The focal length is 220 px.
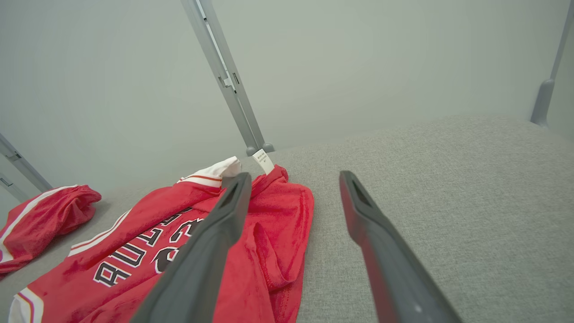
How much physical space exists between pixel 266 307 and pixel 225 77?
67.9 cm

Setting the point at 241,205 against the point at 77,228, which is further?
the point at 77,228

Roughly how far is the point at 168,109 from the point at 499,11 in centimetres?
104.6

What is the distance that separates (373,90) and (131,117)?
864 millimetres

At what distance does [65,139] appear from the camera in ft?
2.889

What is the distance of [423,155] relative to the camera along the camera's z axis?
33.1cm

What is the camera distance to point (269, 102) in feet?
2.457

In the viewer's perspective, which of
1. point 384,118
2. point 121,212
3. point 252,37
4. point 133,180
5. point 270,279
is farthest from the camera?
point 133,180

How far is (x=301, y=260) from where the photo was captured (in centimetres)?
22.9

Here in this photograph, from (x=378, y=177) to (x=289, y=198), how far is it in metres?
0.133

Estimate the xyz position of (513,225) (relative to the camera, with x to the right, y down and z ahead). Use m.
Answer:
(0.222, 0.063, 0.208)

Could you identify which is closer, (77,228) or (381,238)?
(381,238)

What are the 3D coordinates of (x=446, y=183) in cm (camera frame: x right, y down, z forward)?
(20.0, 2.8, 27.3)

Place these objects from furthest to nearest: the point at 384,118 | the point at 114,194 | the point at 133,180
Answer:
the point at 133,180, the point at 384,118, the point at 114,194

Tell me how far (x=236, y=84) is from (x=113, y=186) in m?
0.785

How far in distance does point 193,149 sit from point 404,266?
90.3cm

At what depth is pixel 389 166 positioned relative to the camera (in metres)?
0.329

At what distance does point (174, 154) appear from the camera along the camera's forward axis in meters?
0.890

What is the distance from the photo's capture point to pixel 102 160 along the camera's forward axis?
0.927m

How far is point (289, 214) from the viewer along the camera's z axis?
0.940 feet

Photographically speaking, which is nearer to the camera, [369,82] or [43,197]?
[43,197]

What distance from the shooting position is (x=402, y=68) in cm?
66.1

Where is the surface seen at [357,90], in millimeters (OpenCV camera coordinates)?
(226, -225, 704)
